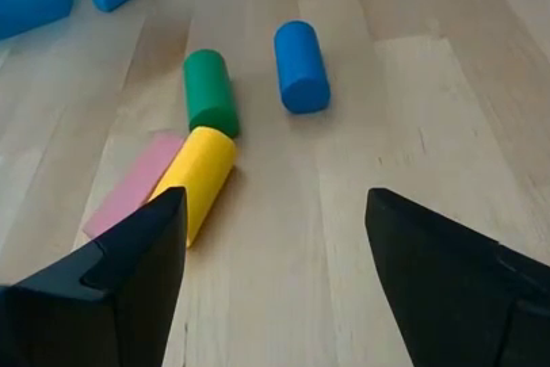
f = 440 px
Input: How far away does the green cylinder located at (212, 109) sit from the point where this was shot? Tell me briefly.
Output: 25.7 centimeters.
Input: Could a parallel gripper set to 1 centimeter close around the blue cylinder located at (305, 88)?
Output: no
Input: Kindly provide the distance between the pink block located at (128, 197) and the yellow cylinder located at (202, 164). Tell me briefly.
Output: Just about 4.8 centimeters.
